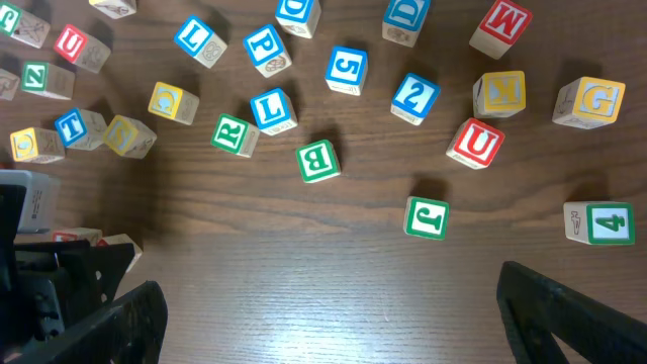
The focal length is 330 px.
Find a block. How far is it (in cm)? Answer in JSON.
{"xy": [477, 142], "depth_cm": 25.6}
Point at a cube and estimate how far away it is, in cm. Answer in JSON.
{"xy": [589, 99], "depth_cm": 24.4}
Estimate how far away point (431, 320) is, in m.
0.287
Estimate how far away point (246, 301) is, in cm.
31.6
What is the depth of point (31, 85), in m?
0.329
